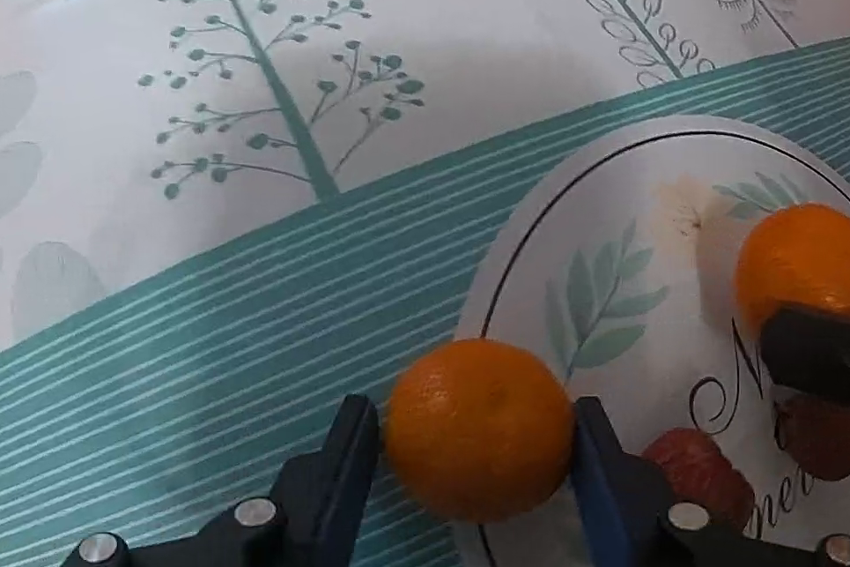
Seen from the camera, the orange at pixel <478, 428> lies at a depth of 9.8 cm.
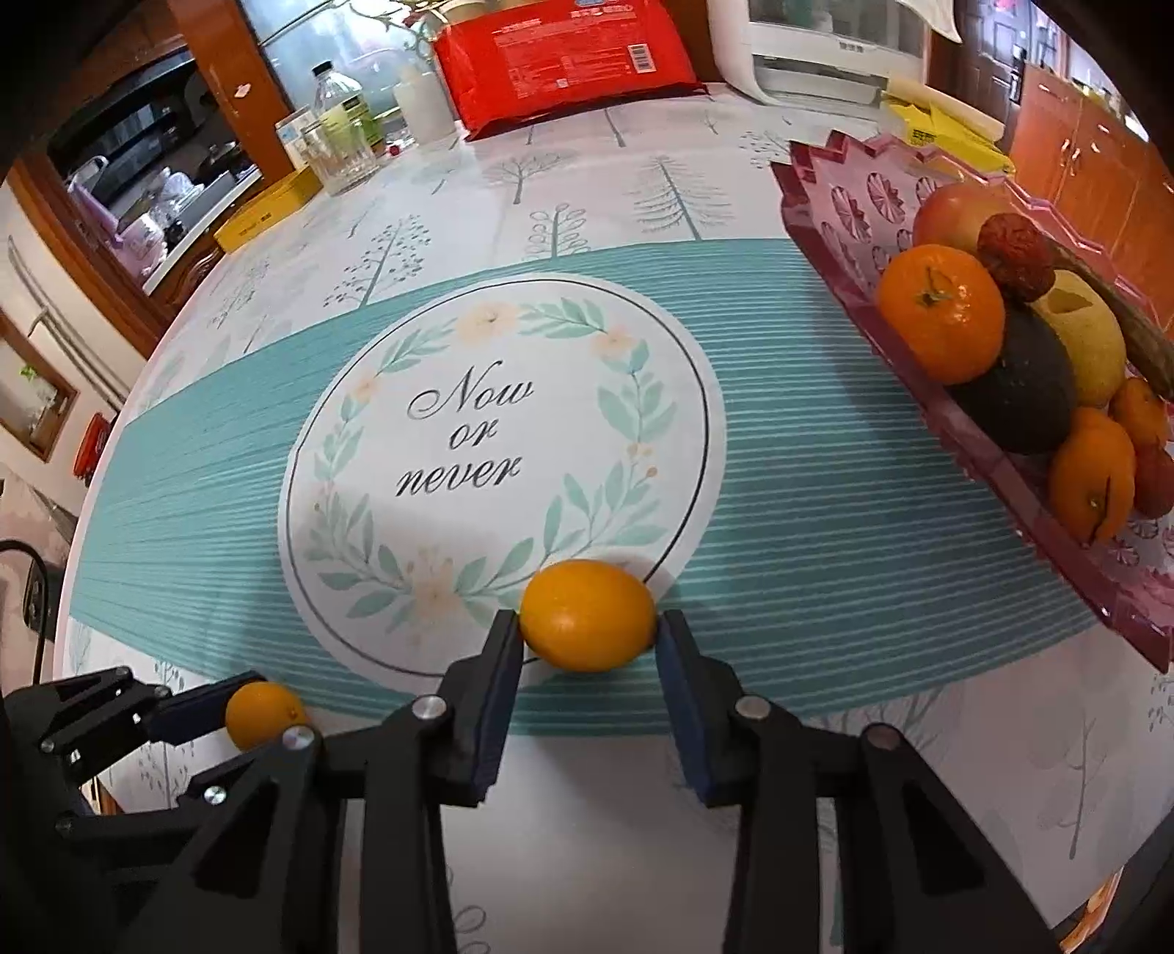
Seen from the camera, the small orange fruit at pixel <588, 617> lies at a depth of 10.7 cm.
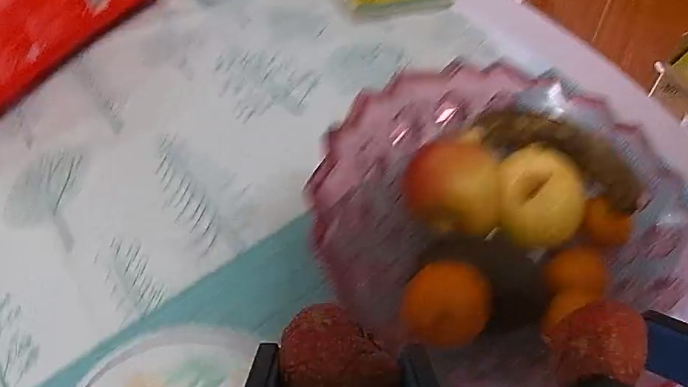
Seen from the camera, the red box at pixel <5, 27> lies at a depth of 34.6 cm.
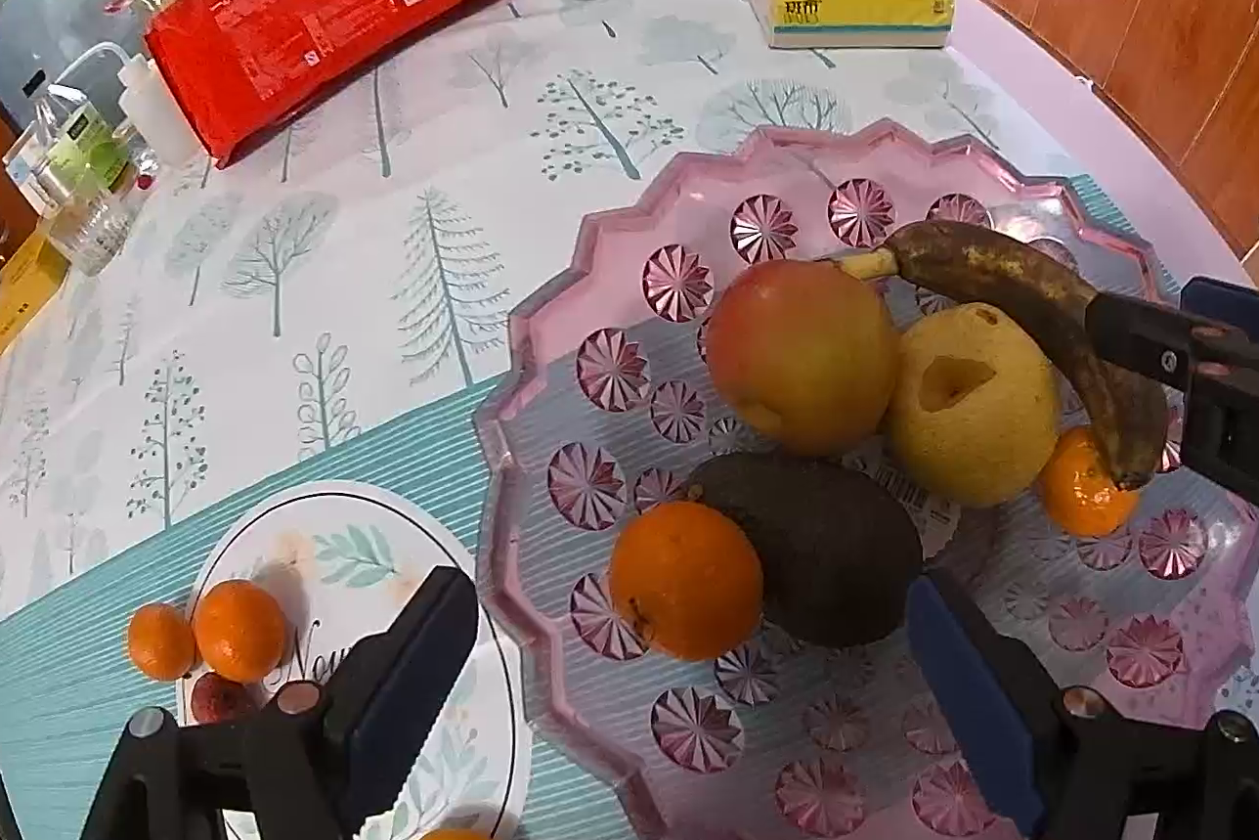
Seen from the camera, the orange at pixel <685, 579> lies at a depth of 14.7 cm.
